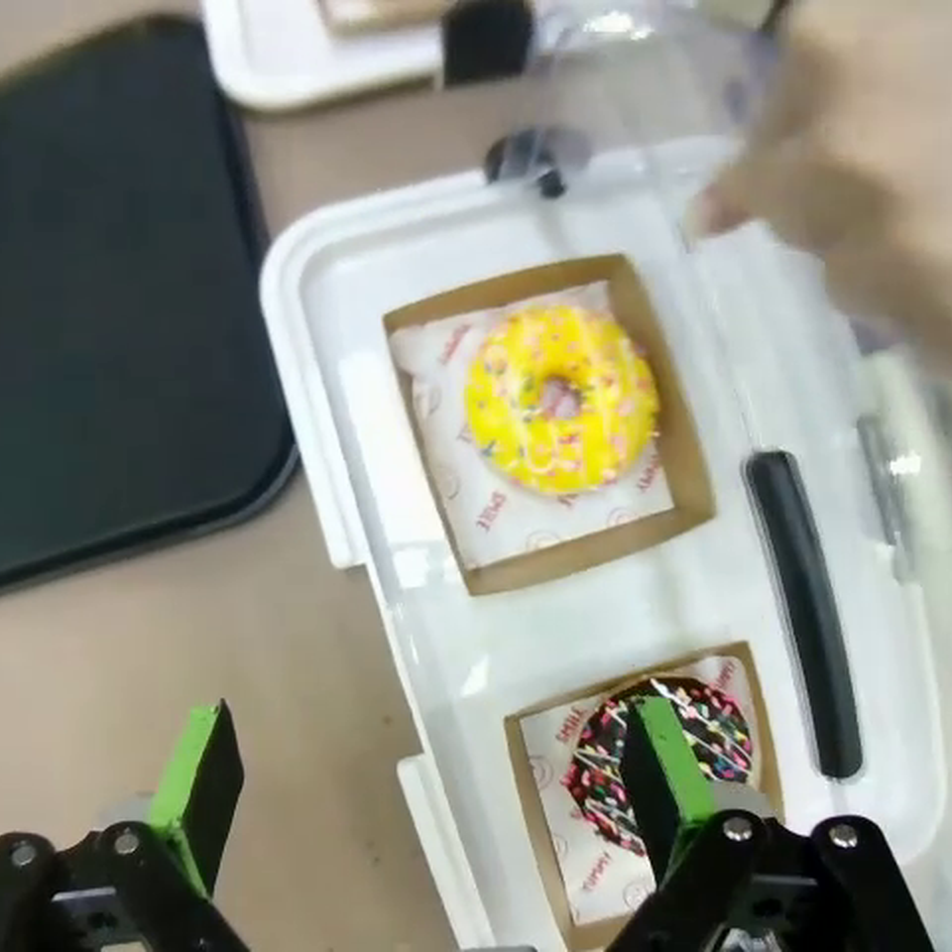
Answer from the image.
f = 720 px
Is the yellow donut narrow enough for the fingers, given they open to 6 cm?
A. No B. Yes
A

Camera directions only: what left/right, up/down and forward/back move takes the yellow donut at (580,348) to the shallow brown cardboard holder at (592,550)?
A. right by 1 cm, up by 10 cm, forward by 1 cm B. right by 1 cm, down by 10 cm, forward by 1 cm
B

